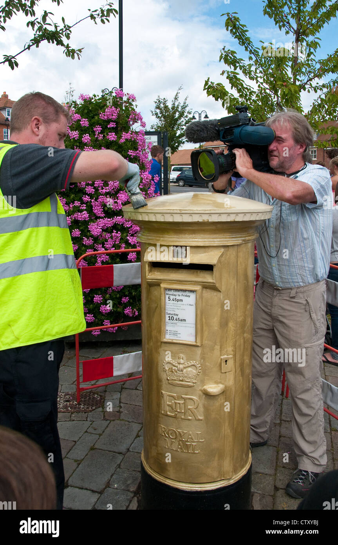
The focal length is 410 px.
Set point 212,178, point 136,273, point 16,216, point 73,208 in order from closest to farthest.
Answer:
point 16,216
point 212,178
point 136,273
point 73,208

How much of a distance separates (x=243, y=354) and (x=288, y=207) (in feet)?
3.03

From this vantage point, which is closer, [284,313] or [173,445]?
[173,445]

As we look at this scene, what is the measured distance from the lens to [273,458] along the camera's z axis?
2922mm

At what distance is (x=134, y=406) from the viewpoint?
358 cm

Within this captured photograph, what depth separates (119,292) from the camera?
14.6ft

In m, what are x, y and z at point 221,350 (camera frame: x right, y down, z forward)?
(0.25, 0.38, 1.99)

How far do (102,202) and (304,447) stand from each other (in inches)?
117

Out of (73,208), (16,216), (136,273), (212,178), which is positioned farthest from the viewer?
(73,208)

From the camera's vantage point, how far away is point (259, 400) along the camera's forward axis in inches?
113

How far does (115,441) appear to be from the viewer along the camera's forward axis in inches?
122

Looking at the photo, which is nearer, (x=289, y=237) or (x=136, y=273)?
(x=289, y=237)

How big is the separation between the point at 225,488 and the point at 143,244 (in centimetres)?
134

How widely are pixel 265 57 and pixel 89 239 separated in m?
3.17

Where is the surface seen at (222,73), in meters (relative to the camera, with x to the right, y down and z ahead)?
(0.68, -2.54, 5.24)

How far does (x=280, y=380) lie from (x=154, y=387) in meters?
1.21

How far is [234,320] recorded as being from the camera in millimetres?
2020

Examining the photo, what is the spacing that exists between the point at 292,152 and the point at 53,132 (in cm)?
136

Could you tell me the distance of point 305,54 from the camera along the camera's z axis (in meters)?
5.15

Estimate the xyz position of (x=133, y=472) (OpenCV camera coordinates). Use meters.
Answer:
(-0.24, 1.35, 2.77)

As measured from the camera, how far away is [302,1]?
510 cm

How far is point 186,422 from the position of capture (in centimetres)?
203
